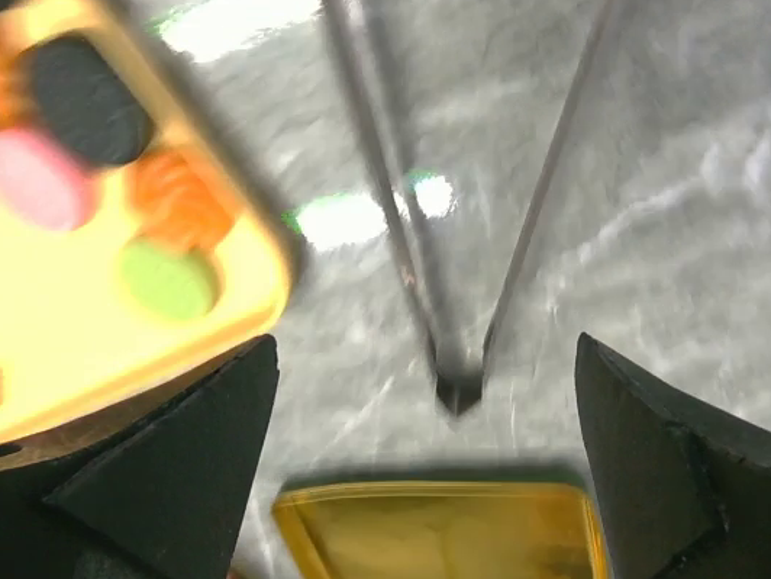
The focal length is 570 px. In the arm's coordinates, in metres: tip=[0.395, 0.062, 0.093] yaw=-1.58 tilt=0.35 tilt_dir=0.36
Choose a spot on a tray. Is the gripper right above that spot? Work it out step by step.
Tray: pixel (123, 261)
Where the gripper would land: (458, 216)
Gap right in the image ~ -0.140 m
Gap up in the image ~ -0.023 m
Image right, in the arm's axes = (cos(yaw), sin(yaw)) = (cos(-1.58), sin(-1.58)) = (-0.009, -1.000)
Image up, in the arm's axes = (-sin(yaw), cos(yaw)) = (1.000, -0.009)
Move = gap right * image right + gap up * image up = -0.140 * (-0.009, -1.000) + (-0.023) * (1.000, -0.009) = (-0.022, 0.140) m
Target = tip + move = (0.395, 0.062) + (-0.022, 0.140) = (0.373, 0.202) m
Distance to move = sqrt((-0.022)**2 + 0.140**2) = 0.142 m
Lined up (within 0.02 m)? 0.142 >= 0.02, so no
